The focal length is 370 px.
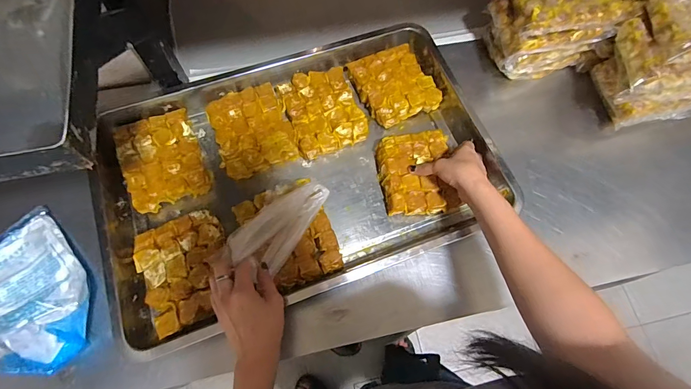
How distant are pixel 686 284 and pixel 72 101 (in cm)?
189.8

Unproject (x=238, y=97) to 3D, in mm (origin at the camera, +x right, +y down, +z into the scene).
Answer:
(-174, -158, 595)

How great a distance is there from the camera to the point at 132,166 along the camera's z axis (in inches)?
21.47

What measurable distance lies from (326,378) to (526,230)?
104.4cm

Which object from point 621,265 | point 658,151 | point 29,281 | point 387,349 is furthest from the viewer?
point 387,349

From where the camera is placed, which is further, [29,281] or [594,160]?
[594,160]

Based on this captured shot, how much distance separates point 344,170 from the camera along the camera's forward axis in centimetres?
59.4

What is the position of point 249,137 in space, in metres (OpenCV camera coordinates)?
(-0.150, -0.089, 0.571)

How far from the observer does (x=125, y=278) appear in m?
0.495

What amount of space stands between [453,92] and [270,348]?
47.7 cm

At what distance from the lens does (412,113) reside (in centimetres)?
62.1

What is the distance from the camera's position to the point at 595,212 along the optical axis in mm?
580

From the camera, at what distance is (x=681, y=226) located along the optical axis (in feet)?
1.893

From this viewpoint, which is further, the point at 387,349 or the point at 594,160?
the point at 387,349

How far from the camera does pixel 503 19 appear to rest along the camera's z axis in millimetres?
599

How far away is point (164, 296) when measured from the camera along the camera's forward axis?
18.95 inches

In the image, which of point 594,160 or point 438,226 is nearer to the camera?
point 438,226

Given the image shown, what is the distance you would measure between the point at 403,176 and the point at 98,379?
1.681 ft

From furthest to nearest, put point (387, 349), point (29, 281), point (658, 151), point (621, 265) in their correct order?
point (387, 349)
point (658, 151)
point (621, 265)
point (29, 281)

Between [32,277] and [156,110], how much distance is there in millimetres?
293

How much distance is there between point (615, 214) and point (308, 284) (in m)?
0.495

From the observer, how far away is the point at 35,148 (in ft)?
0.886

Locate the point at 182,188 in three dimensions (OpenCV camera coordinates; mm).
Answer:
(-242, -8, 543)
